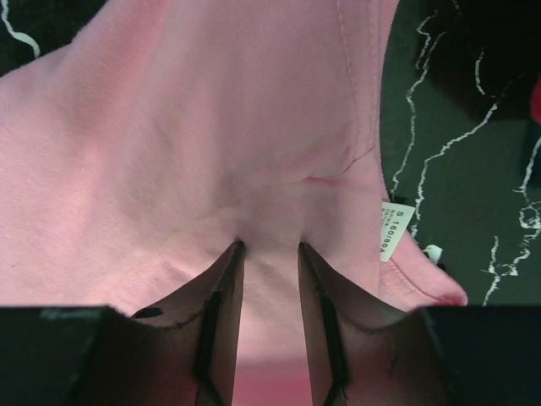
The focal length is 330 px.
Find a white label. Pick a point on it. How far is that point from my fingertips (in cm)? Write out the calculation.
Where the fingertips would meet: pixel (269, 249), depth: about 14.9 cm
White label: pixel (397, 216), depth: about 14.7 cm
Ahead = object depth - fingertip depth = 14.7 - 14.9 = -0.2 cm
Right of the fingertips: about 5.7 cm
Down from the fingertips: about -1.5 cm
Total distance = sqrt(ahead^2 + right^2 + down^2) = sqrt((-0.2)^2 + 5.7^2 + (-1.5)^2) = 5.9 cm
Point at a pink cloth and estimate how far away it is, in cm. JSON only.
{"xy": [194, 124], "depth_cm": 11.9}
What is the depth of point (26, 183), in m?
0.13
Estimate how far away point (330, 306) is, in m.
0.08
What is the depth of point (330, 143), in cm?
12.3
